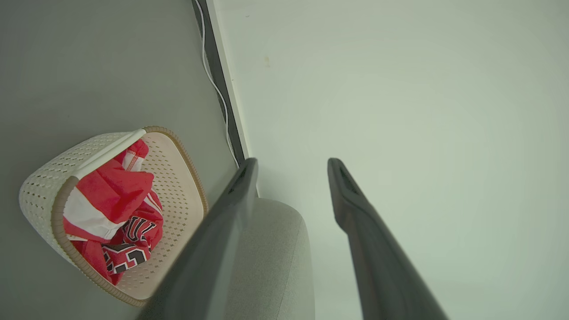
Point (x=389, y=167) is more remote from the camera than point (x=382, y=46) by 185 mm.
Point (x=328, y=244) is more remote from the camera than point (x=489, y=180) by 402 mm.
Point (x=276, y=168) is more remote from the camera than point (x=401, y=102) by 259 mm.
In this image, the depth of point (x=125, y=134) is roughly 277 mm.
